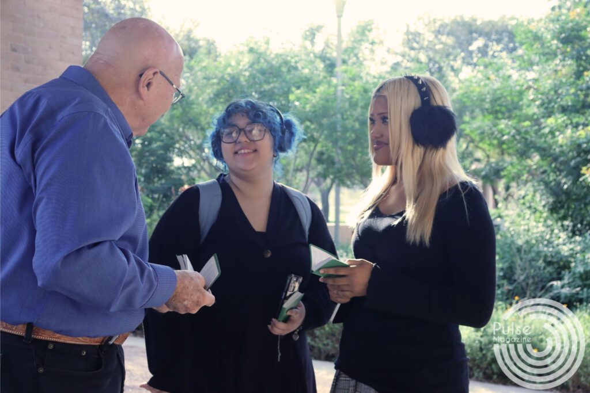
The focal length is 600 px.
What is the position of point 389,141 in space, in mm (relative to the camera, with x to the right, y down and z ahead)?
(425, -247, 2709)

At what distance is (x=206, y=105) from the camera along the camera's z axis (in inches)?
539

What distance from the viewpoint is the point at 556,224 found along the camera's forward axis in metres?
10.1

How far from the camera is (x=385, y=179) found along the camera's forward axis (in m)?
2.92

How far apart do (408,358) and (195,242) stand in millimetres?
1094

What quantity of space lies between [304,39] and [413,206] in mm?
13293

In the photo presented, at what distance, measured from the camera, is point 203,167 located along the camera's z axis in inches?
584

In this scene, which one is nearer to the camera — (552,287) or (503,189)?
(552,287)

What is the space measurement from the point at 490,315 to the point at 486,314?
19 mm

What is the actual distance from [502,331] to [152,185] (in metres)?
8.17

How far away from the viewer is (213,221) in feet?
9.37

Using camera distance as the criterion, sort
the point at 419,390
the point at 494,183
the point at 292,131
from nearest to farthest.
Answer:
the point at 419,390, the point at 292,131, the point at 494,183

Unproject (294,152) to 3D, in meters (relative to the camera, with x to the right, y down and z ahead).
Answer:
(0.00, -0.27, 3.66)

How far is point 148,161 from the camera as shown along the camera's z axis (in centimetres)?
1310

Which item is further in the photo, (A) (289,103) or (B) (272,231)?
(A) (289,103)

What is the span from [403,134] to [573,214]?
8.33 metres

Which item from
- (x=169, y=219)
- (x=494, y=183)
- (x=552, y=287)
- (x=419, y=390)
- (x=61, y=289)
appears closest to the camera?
(x=61, y=289)

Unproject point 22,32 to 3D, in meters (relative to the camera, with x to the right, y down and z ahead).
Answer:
(-2.56, -1.54, 5.63)

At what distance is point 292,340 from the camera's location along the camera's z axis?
9.50ft

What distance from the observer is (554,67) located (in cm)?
1098

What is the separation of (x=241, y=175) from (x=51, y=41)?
375 centimetres

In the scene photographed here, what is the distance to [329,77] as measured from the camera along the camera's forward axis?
13594 millimetres

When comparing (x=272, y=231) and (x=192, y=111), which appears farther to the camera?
(x=192, y=111)
